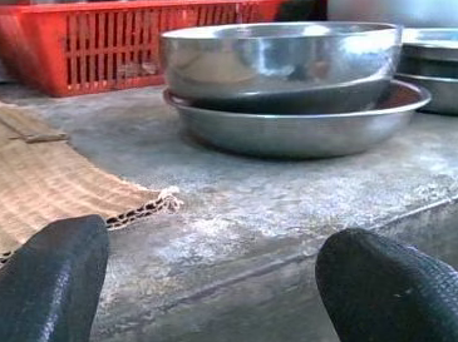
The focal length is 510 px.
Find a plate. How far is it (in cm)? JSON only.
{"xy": [295, 124], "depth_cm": 26.1}
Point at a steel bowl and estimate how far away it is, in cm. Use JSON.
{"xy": [277, 64], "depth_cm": 26.3}
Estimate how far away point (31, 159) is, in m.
0.280
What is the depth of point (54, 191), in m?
0.233
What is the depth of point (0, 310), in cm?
6.6
